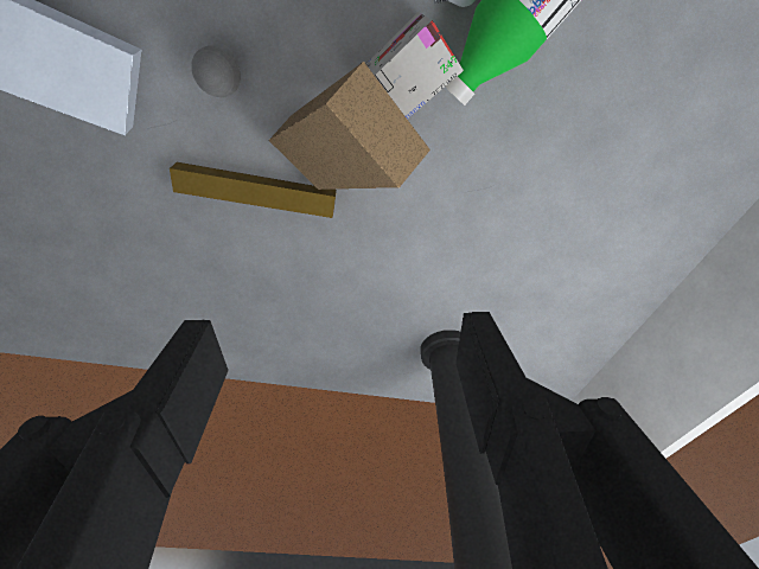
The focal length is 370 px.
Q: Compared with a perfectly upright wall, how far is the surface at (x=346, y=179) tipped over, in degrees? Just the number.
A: 35
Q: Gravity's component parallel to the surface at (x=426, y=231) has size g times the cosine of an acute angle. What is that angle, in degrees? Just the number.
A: 90
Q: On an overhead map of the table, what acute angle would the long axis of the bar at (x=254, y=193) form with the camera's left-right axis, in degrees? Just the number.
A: 11
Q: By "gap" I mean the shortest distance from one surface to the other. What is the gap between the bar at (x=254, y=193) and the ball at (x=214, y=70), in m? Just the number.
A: 0.09
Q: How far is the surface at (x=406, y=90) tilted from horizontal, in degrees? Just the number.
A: 0
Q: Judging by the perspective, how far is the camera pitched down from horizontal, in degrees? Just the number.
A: 51
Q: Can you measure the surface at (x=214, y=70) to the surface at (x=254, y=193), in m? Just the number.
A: 0.13
